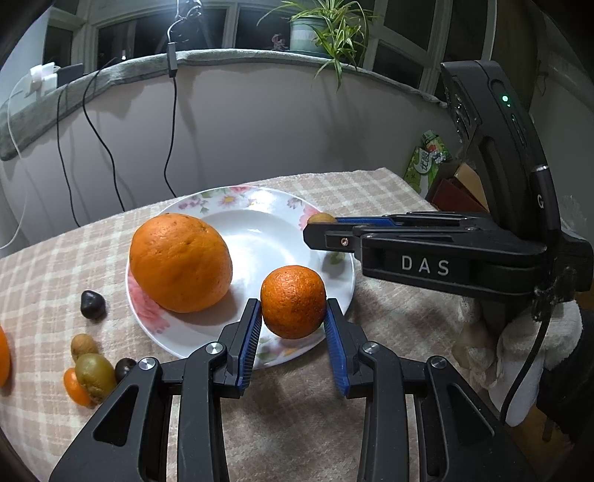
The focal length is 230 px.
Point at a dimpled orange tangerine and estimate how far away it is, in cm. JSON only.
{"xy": [293, 302], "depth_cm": 10.5}
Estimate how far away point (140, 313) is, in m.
0.119
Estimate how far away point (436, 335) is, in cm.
16.3
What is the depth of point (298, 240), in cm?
20.8
